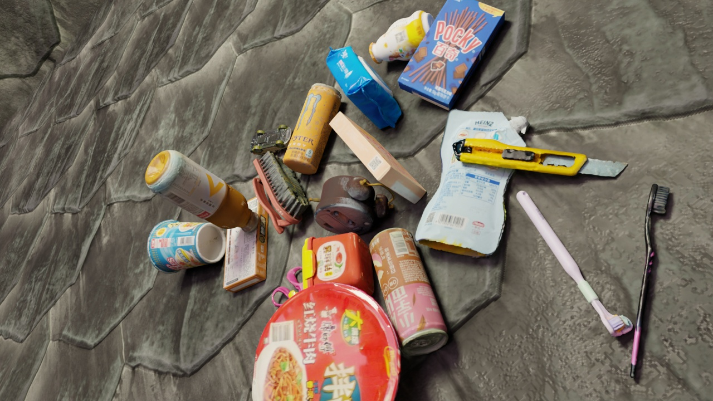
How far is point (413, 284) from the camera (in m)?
0.58
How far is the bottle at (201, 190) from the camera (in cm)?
78.0
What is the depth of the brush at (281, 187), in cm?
83.0
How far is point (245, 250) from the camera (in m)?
0.84
